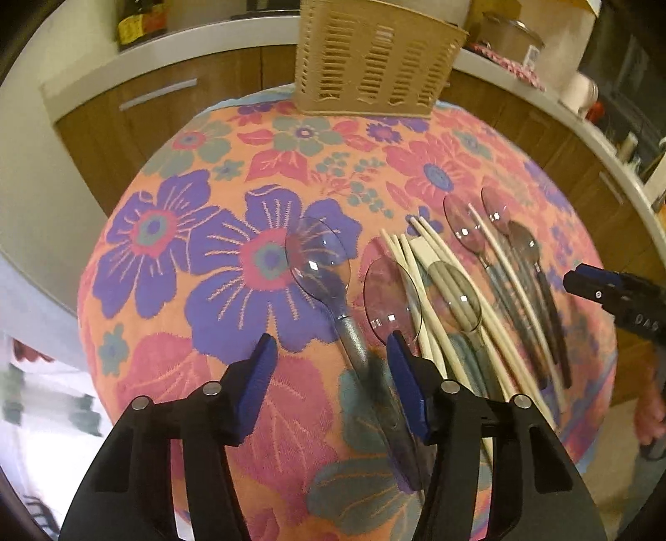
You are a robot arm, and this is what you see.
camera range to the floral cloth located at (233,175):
18.0cm
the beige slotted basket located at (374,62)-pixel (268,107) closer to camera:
The beige slotted basket located at (374,62)
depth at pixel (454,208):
19.7cm
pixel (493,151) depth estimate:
27.9cm
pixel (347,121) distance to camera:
24.2cm
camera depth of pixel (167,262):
13.8cm
